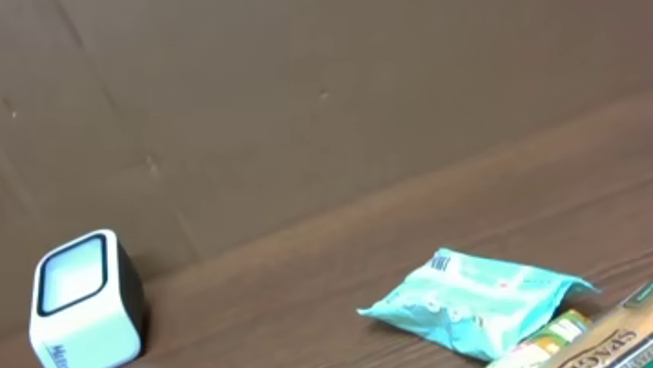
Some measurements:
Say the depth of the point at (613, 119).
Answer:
58.1 cm.
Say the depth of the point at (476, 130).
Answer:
62.3 cm.
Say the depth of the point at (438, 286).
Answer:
40.3 cm.
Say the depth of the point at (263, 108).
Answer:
60.2 cm.
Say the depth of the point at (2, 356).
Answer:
63.0 cm.
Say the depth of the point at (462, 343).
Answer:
36.2 cm.
